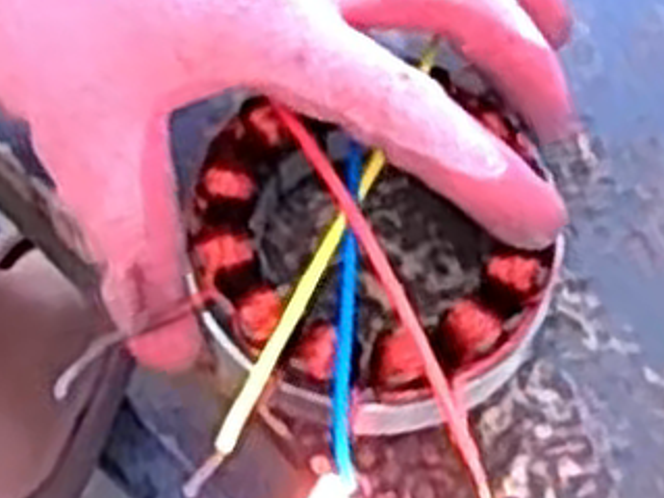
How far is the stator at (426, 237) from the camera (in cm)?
36.3
